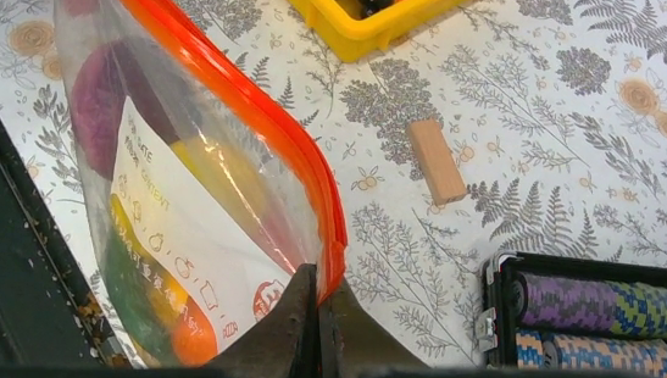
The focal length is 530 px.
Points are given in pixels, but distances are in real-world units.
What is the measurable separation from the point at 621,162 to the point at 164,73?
448 mm

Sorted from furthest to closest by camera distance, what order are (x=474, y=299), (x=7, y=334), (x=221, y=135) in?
(x=474, y=299) > (x=7, y=334) > (x=221, y=135)

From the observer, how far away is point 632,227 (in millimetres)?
462

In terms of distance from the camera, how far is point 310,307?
107 mm

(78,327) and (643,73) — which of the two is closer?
(78,327)

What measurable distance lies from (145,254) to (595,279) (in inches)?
13.11

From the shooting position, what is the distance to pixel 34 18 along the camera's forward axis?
1.558ft

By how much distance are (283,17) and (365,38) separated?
110 millimetres

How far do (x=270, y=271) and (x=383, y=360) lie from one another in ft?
0.31

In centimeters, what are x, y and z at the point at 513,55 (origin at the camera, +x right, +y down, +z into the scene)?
(17.9, -13.2, 53.2)

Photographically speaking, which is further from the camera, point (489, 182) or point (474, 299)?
point (489, 182)

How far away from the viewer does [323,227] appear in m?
0.14

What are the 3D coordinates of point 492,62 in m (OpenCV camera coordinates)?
(0.155, -0.123, 0.524)

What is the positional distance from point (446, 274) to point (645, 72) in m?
0.32

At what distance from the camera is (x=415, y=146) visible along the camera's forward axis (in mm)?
461

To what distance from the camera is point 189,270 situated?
19.7cm

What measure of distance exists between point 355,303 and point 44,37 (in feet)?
1.54

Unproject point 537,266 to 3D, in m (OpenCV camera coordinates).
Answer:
(0.153, 0.058, 0.396)

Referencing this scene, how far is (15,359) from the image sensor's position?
1.142 ft

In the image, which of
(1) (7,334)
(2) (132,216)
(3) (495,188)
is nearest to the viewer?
(2) (132,216)

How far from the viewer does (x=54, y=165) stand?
416 mm

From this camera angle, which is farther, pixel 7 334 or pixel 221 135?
pixel 7 334

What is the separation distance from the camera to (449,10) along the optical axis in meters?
0.55
